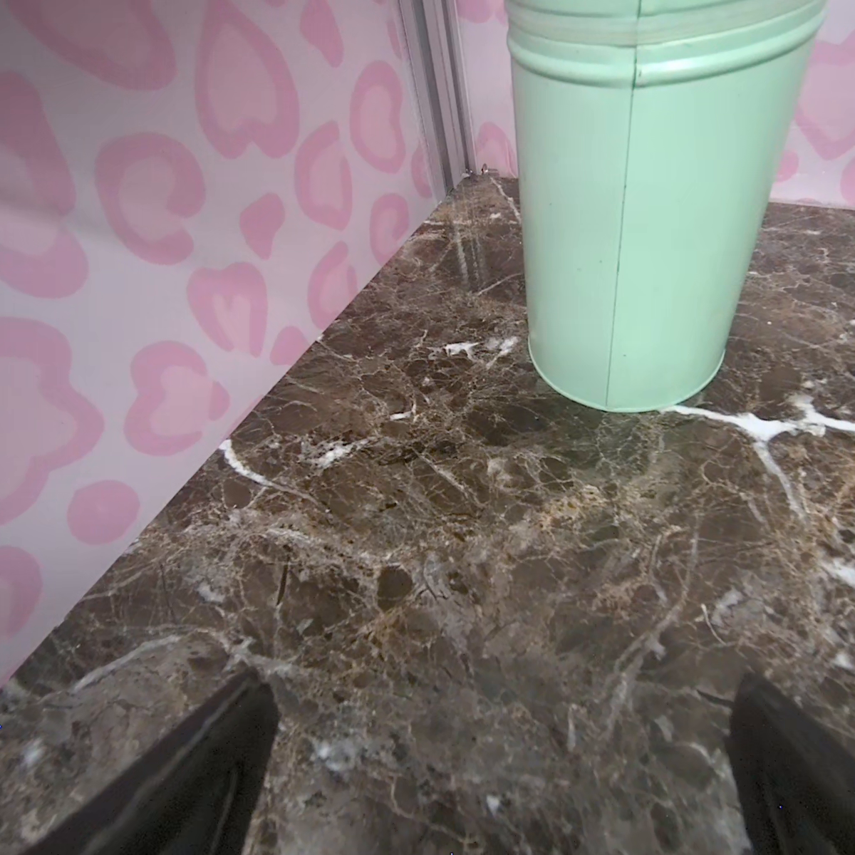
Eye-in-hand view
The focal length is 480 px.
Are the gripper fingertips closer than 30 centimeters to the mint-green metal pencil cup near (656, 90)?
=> Yes
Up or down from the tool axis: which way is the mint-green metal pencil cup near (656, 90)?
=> Up
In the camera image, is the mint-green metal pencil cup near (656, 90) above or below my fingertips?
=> Above
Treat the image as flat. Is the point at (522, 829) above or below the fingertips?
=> Below
